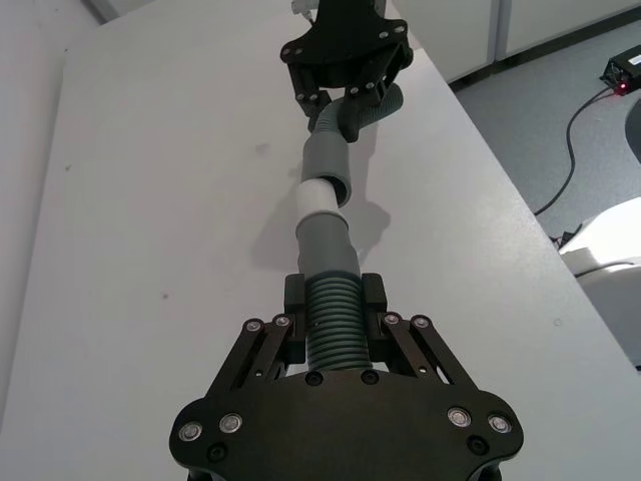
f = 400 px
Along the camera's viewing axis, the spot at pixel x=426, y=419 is 116 mm out.
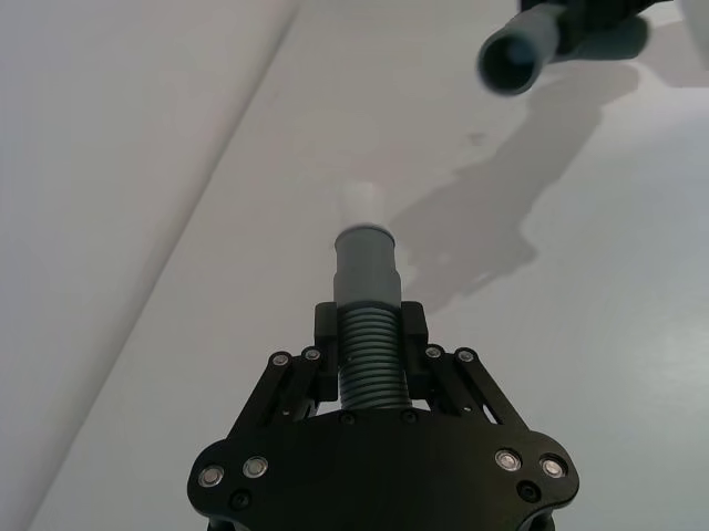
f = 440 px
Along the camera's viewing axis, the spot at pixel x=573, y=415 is 272 mm out.
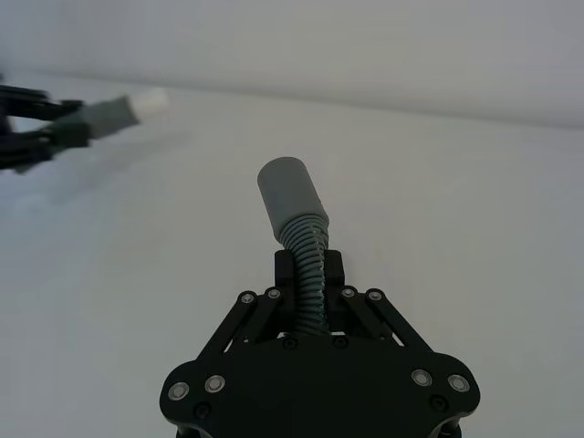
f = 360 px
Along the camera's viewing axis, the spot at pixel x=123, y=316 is 259 mm out.
